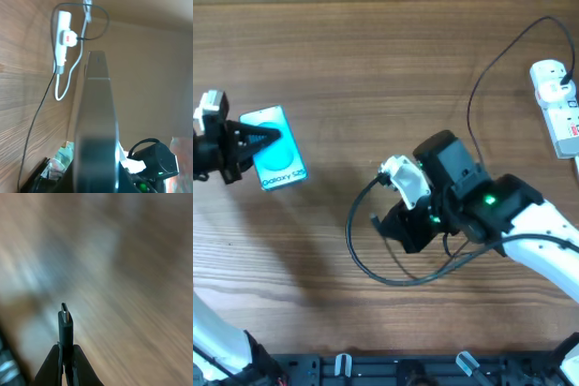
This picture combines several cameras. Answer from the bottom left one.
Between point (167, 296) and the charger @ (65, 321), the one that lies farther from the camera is point (167, 296).
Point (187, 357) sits 201 mm from the camera.
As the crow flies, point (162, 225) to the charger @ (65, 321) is 187 mm.
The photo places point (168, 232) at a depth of 217 mm.
